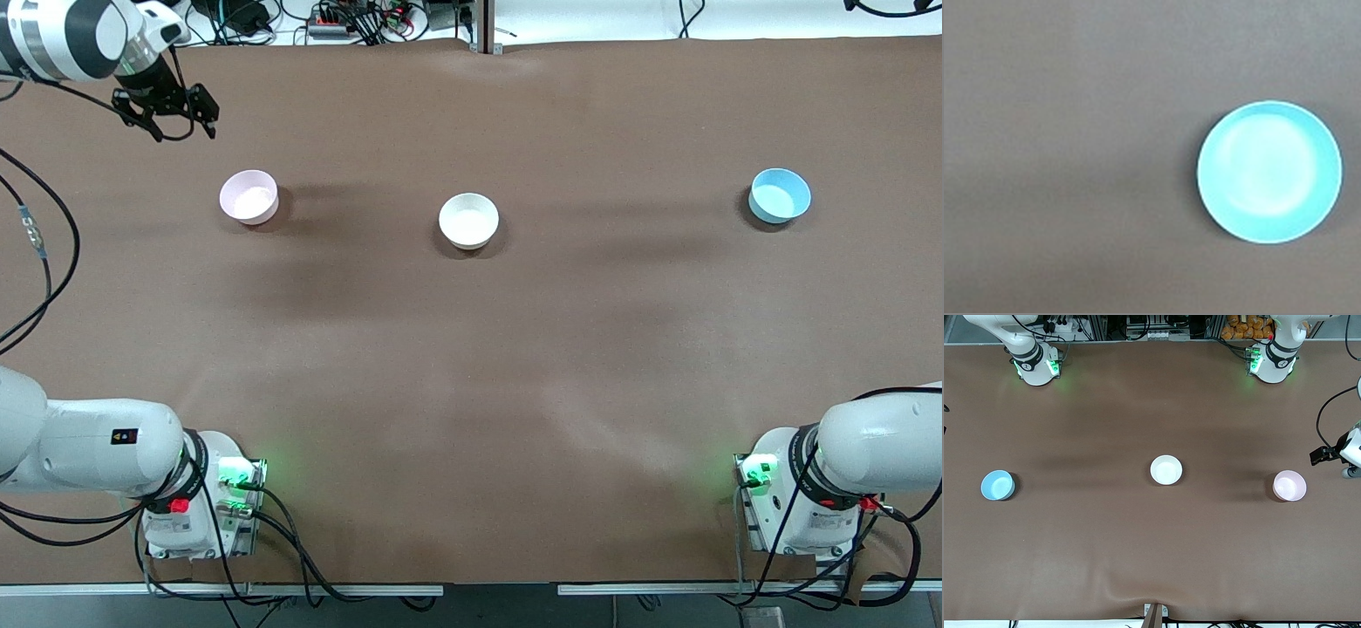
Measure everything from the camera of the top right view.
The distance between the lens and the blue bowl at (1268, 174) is 608 mm.
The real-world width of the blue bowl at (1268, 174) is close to 123 mm.
